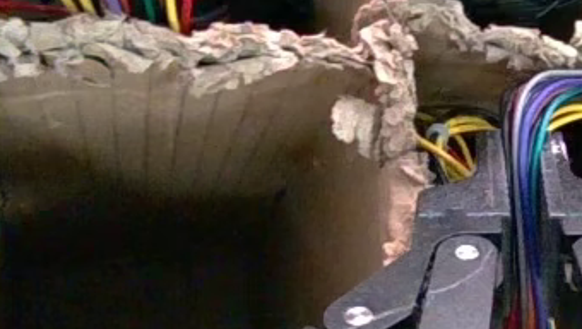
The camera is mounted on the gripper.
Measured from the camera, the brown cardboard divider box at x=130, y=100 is 6.7in away.
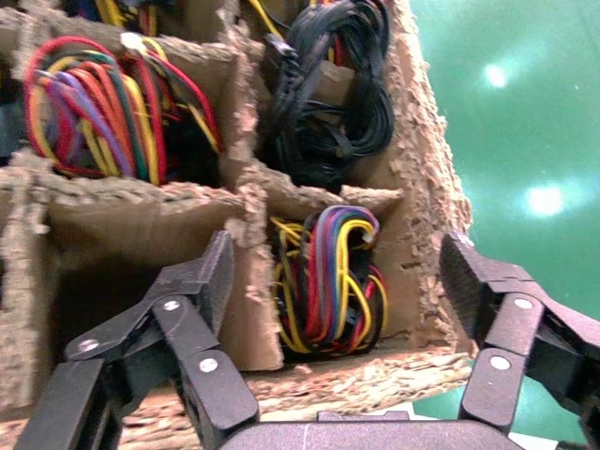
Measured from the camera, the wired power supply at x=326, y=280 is 7.5in away.
